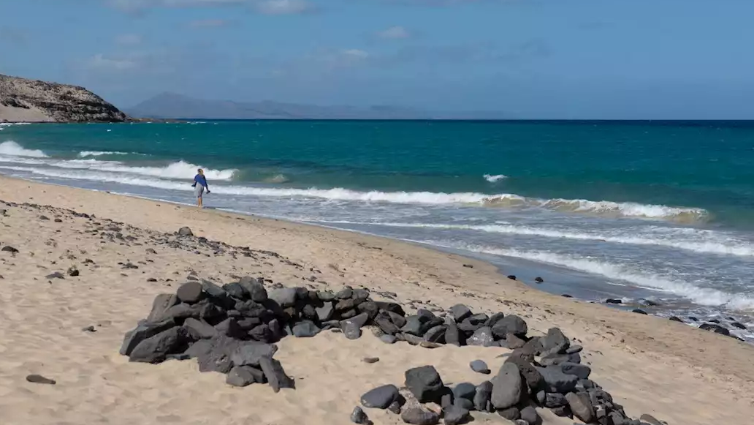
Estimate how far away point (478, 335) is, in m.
8.84
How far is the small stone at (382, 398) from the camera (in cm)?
694.5
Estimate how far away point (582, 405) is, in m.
7.26
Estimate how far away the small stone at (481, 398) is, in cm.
705.1
